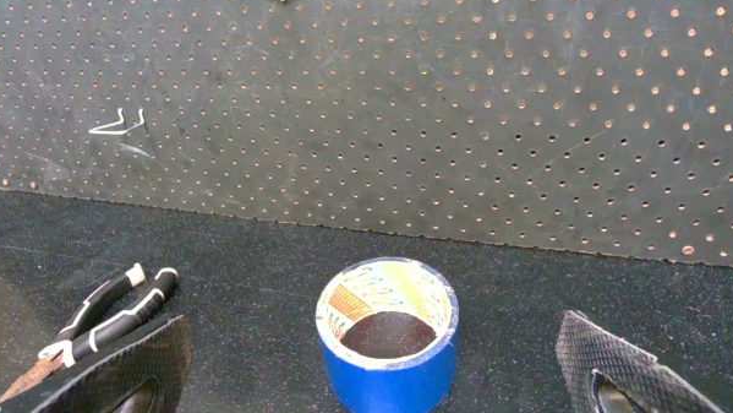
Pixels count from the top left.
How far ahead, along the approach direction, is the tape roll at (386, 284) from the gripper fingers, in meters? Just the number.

0.154

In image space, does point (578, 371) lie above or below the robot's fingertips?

Below

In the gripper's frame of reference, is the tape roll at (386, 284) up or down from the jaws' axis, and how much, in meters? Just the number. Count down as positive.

0.121

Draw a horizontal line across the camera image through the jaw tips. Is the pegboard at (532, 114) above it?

Yes

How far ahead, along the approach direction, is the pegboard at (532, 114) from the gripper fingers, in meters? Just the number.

0.240

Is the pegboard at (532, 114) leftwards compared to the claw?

No

